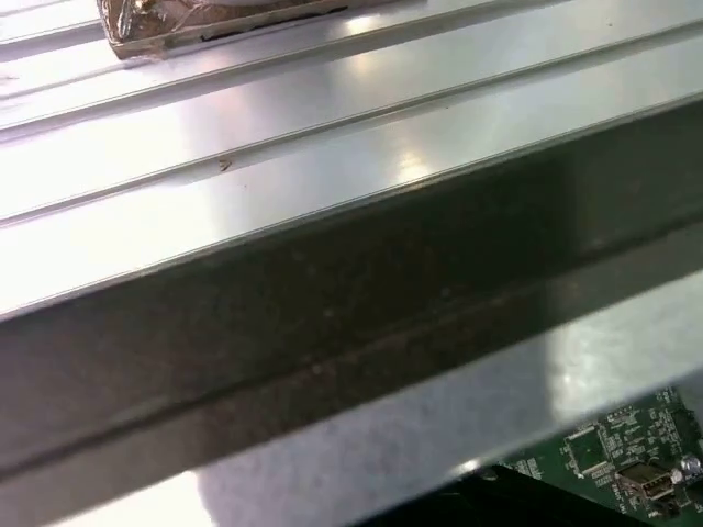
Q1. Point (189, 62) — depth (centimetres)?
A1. About 20.5 centimetres.

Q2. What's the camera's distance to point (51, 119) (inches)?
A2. Roughly 7.5 inches from the viewpoint.

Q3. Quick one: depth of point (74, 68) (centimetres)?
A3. That's 19.7 centimetres.

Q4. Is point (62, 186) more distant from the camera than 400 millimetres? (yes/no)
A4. no

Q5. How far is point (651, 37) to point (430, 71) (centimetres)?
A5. I'd say 13.0 centimetres.

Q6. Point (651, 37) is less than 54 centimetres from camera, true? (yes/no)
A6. yes

